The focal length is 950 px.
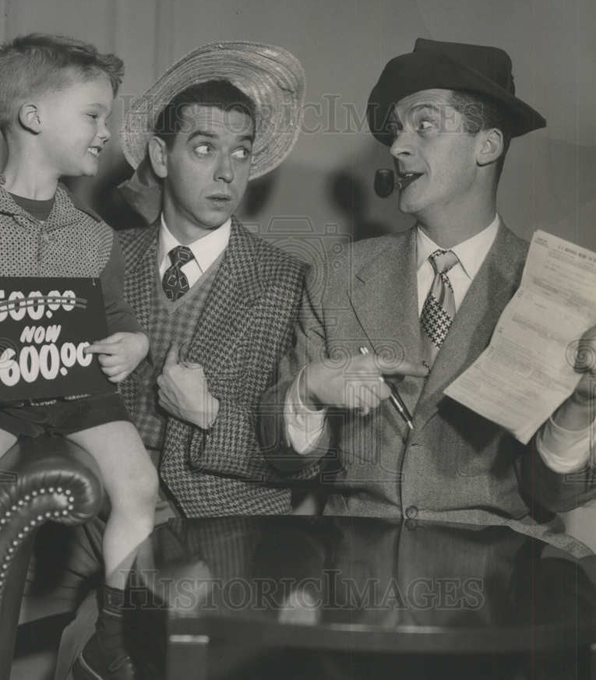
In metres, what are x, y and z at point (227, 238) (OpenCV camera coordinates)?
(-0.16, -0.23, 2.20)

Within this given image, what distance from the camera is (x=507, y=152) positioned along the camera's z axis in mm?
2190

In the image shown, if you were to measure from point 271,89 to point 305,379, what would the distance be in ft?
2.20

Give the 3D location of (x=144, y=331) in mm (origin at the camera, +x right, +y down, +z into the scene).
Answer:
(-352, -20, 2180)

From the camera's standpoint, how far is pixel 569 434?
84.7 inches

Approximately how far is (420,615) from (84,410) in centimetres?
85

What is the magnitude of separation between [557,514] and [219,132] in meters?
1.17

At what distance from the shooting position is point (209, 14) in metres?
2.21

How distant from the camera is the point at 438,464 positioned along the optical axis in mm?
2147

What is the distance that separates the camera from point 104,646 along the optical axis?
200 centimetres

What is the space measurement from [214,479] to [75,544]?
1.15 ft

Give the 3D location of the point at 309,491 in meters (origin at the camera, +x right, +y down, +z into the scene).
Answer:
(0.03, 0.35, 2.19)

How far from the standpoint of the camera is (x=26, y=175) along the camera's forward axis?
2.11 m

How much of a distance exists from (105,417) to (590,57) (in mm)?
1386

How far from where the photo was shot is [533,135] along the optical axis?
7.24ft

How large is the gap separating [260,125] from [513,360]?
78cm

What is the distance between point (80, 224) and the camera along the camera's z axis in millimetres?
2139

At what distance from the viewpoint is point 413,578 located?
6.74 ft
